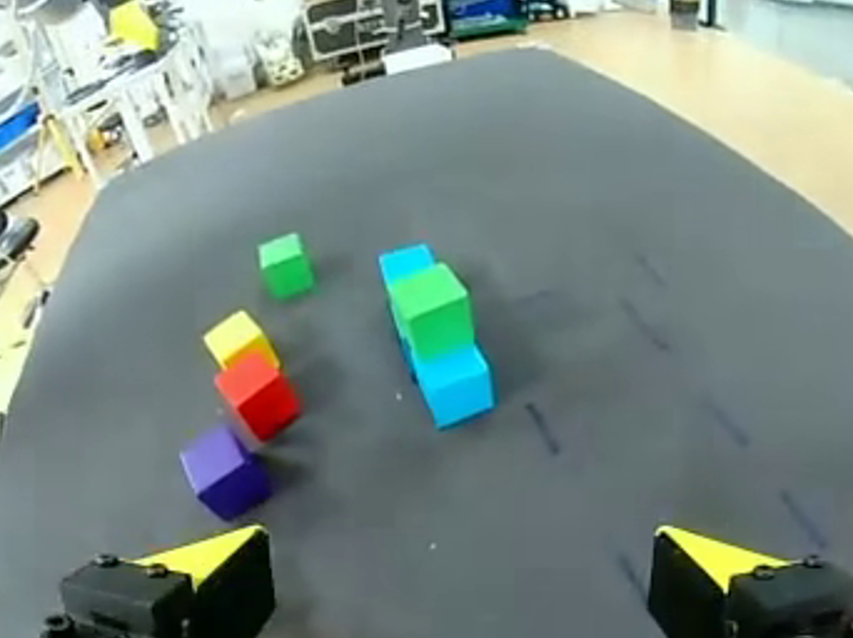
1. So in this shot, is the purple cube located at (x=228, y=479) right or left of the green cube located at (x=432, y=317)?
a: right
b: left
b
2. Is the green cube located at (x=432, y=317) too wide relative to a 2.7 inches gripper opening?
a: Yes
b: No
b
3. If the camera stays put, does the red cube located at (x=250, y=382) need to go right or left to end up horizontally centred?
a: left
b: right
b
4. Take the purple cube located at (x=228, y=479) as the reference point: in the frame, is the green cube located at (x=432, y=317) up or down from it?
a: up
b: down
a
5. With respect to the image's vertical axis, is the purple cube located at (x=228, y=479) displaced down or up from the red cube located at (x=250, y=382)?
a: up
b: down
b
